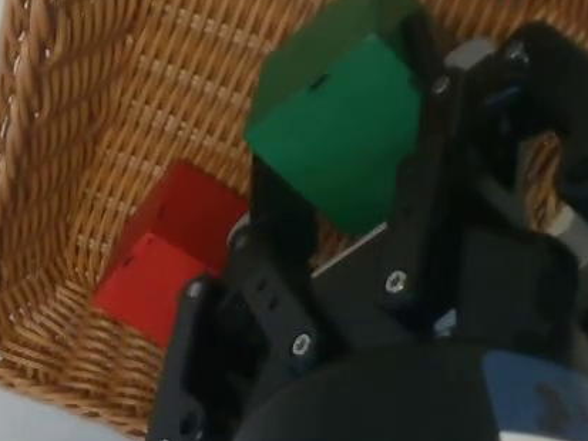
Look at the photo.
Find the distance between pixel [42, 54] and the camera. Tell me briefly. Maybe 27.9 centimeters.
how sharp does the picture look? a bit soft and blurry
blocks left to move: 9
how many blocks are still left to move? there are 9 blocks left to move.
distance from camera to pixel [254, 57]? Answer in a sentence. It's 31.6 centimeters away.
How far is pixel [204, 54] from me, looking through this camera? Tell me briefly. 32.0 centimeters, roughly.
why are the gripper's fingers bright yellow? they aren't yellow, the gripper's fingers are black.
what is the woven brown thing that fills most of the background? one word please basket
